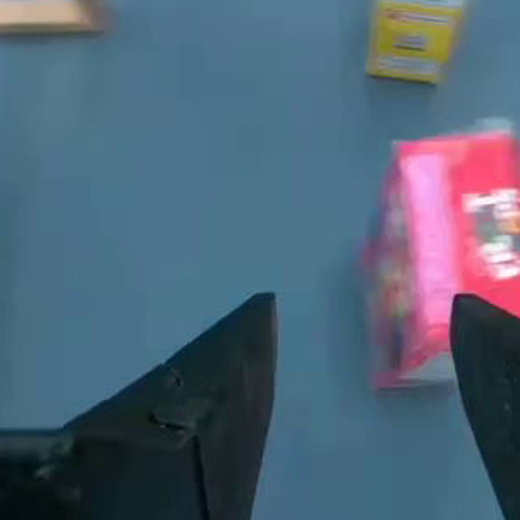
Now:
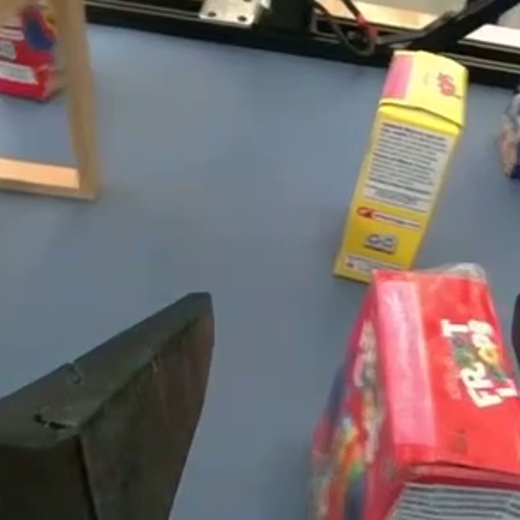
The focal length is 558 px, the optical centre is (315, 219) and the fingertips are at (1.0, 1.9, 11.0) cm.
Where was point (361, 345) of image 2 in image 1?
[393, 206]
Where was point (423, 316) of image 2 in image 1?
[447, 195]
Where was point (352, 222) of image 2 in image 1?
[380, 24]
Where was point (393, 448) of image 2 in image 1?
[423, 327]
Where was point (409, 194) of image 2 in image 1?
out of view
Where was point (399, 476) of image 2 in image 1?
[428, 348]
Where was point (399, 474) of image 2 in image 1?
[428, 347]
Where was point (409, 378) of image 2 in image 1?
[434, 262]
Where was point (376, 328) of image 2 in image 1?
[405, 203]
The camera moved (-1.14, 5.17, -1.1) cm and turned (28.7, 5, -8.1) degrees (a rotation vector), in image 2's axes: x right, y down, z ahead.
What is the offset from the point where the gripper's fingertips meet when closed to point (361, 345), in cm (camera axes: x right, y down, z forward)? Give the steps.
Match in image 1: (393, 206)
Lens distortion: small
Corrected for the turn = (393, 206) rotated by (-28.7, -5, 8.1) degrees = (329, 515)
Shift in y = 515 - 345 = 170 px
Pixels from centre = 515 - 219 = 296 px
Depth = (focal length * move down - pixels from centre * move ahead) / shift = (558 * 5.17 - 296 * (-1.1)) / 170 = (2884.86 - (-325.6)) / 170 = 3210.46 / 170 = 18.9 cm
Right of the camera = (x - centre x) * depth / focal length = (361 - 315) * 18.9 / 558 = 1.6 cm
Down from the camera = (y - centre y) * depth / focal length = (345 - 219) * 18.9 / 558 = 4.3 cm
Offset = (right, down, depth) - fingertips = (1.6, 4.3, 18.9) - (1.0, 1.9, 11.0) = (0.6, 2.4, 7.9) cm
Would closing now pinch that exact spot? no
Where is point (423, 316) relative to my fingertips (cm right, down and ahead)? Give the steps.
Match in image 1: (447, 195)
Lens distortion: small
Corrected for the turn = (447, 195) rotated by (-28.7, -5, 8.1) degrees = (389, 509)
Shift in y = 509 - 316 = 193 px
Pixels from centre = 509 - 219 = 290 px
Depth = (focal length * move down - pixels from centre * move ahead) / shift = (558 * 5.17 - 290 * (-1.1)) / 193 = (2884.86 - (-319)) / 193 = 3203.86 / 193 = 16.6 cm
Right of the camera = (x - centre x) * depth / focal length = (423 - 315) * 16.6 / 558 = 3.2 cm
Down from the camera = (y - centre y) * depth / focal length = (316 - 219) * 16.6 / 558 = 2.9 cm
Offset = (right, down, depth) - fingertips = (3.2, 2.9, 16.6) - (1.0, 1.9, 11.0) = (2.2, 1.0, 5.6) cm
Would closing now pinch that exact spot? no
